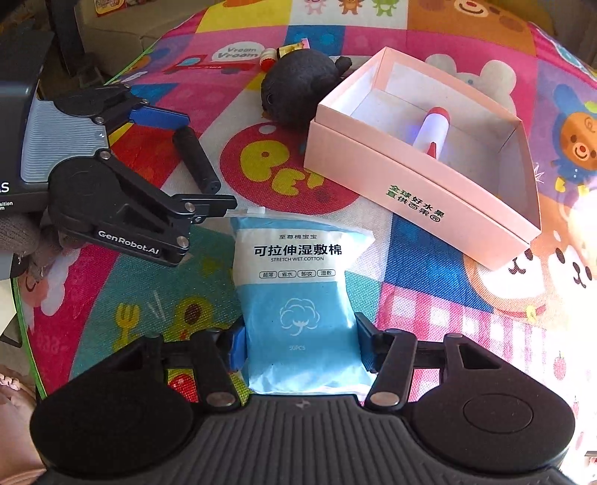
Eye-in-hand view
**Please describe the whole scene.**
A bright mat printed with cartoon animals and patches of color covers the surface. On it are a blue and white packet, an open pink box with a white and red object inside, and a dark rounded object beside the box. One black gripper is at the bottom around the packet, and another reaches in from the left.

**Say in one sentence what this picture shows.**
A black gripper is around a blue and white packet on a colorful cartoon mat, with an open pink box and another gripper nearby.

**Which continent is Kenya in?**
Africa

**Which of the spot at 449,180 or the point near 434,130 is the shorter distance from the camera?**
the spot at 449,180

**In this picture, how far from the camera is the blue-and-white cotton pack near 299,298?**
122 mm

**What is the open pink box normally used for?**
It is normally used for holding or packaging things.

